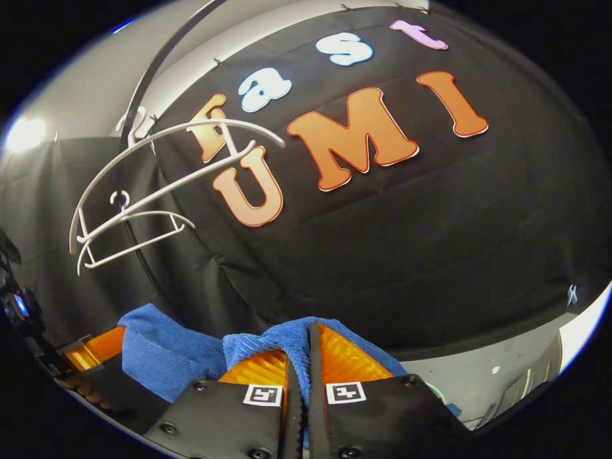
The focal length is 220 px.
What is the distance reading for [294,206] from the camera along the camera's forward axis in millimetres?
768

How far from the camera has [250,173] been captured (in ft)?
2.532

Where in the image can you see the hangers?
(139, 196)

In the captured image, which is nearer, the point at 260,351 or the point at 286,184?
the point at 260,351

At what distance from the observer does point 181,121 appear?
83.4cm

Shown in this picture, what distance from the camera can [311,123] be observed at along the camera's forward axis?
2.079 feet

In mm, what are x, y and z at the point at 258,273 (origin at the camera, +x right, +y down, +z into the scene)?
(-232, 246, 1006)

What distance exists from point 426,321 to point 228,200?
3.491 ft

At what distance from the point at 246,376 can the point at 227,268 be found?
100.9cm

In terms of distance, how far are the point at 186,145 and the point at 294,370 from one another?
1122 millimetres

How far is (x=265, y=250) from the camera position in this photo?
89.0 cm

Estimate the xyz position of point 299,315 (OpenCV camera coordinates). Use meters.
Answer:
(-0.031, 0.497, 0.993)

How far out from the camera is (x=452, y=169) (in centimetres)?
53.3

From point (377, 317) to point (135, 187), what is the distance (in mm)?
1344

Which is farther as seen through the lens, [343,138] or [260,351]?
[343,138]

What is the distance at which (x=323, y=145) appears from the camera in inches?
25.60

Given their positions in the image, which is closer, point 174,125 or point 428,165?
point 428,165

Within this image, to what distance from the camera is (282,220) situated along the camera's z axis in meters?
0.805
